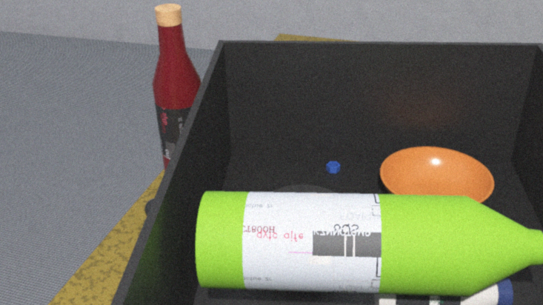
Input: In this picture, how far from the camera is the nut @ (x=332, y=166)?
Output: 793 mm
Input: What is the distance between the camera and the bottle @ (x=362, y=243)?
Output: 489 mm
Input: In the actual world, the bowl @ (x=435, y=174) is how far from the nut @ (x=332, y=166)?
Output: 134 mm
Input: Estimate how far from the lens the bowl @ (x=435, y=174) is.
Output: 774 mm
